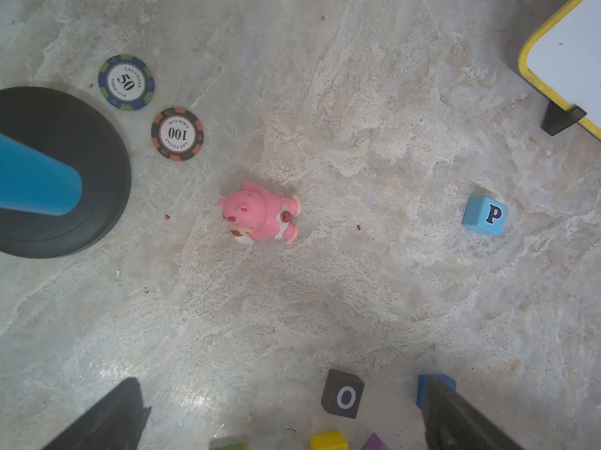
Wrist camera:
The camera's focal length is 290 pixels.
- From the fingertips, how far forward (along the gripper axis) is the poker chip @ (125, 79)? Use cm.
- 18.3 cm.
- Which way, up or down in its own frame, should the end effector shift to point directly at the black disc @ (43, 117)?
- Up.
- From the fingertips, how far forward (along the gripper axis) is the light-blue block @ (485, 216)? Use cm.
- 18.4 cm.
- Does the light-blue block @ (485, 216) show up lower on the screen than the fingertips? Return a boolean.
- False.
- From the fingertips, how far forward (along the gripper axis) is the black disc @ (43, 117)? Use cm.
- 14.7 cm.
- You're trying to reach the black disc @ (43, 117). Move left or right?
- Left.
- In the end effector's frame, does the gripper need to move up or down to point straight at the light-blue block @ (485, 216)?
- Down.
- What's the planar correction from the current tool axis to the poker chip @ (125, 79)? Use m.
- 0.121 m left, 0.076 m up.
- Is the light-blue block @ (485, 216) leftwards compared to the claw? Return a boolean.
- False
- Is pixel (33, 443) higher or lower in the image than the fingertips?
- Lower.
